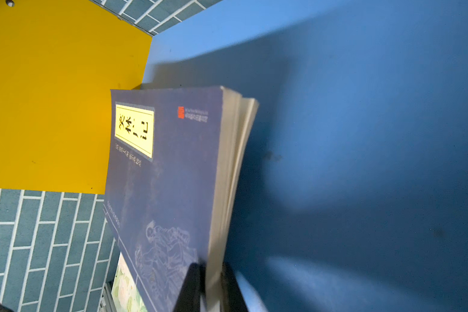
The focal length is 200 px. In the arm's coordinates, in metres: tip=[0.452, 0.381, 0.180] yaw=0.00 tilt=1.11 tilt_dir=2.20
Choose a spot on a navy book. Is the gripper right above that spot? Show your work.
Navy book: pixel (181, 131)
Where the gripper would land: (237, 268)
Gap right in the image ≈ 0.001 m
Gap up in the image ≈ 0.063 m
Image right, in the arm's axes = (cos(yaw), sin(yaw)) = (cos(0.00), sin(0.00)) = (1.000, 0.000)
Image up, in the arm's axes = (-sin(yaw), cos(yaw)) = (0.000, 1.000)
Move = gap right · image right + gap up · image up = 0.001 · (1.000, 0.000) + 0.063 · (0.000, 1.000) = (0.001, 0.063) m
New position = tip + move = (0.452, 0.381) + (0.001, 0.063) = (0.453, 0.444) m
Distance to move = √(0.001² + 0.063²) = 0.063 m
Lined up (within 0.02 m)? 0.063 ≥ 0.02, so no
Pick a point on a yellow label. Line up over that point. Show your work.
Yellow label: pixel (134, 120)
Where the gripper would land: (237, 268)
Gap right in the image ≈ -0.072 m
Gap up in the image ≈ 0.101 m
Image right, in the arm's axes = (cos(yaw), sin(yaw)) = (cos(0.00), sin(0.00)) = (1.000, 0.000)
Image up, in the arm's axes = (-sin(yaw), cos(yaw)) = (0.000, 1.000)
Move = gap right · image right + gap up · image up = -0.072 · (1.000, 0.000) + 0.101 · (0.000, 1.000) = (-0.072, 0.101) m
New position = tip + move = (0.452, 0.381) + (-0.072, 0.101) = (0.380, 0.482) m
Distance to move = √((-0.072)² + 0.101²) = 0.124 m
Lined up already (within 0.02 m)? 0.124 ≥ 0.02, so no
